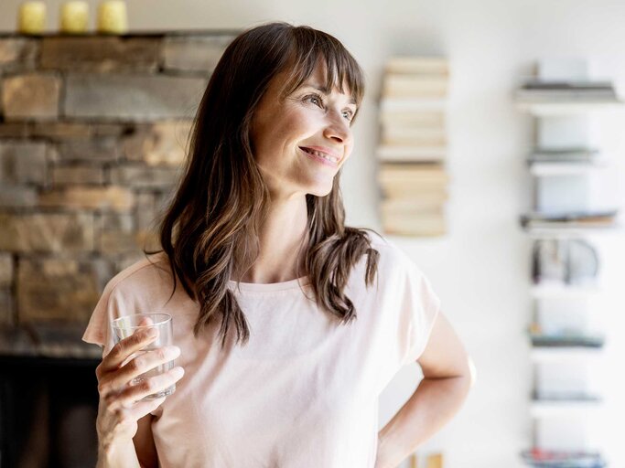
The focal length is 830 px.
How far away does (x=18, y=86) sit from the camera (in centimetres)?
288

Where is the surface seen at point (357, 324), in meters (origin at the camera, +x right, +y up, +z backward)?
(0.07, -0.15, -1.33)

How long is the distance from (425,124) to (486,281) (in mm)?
618

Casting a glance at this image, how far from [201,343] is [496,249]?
1.92 meters

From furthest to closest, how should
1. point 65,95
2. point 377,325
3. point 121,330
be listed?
point 65,95
point 377,325
point 121,330

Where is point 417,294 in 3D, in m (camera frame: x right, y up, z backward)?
(0.18, -0.11, -1.43)

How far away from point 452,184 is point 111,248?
4.07 feet

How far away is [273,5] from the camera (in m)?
3.00

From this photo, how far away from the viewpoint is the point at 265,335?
130cm

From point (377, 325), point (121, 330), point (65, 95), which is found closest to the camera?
point (121, 330)

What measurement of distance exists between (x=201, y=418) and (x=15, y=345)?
190cm

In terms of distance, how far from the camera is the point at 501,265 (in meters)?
3.02

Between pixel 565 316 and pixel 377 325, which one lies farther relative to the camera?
pixel 565 316

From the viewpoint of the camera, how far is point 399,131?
2.96 meters

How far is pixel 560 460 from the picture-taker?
9.56 ft

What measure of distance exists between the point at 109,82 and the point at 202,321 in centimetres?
175

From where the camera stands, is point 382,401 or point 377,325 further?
point 382,401

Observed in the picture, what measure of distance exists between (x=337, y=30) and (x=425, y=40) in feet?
1.05

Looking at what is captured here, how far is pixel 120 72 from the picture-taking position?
9.26ft

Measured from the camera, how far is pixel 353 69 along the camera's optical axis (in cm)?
133

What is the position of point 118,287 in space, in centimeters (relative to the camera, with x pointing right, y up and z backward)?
(-31, -9, -132)

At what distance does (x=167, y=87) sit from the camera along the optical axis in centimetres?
281

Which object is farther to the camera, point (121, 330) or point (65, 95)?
point (65, 95)
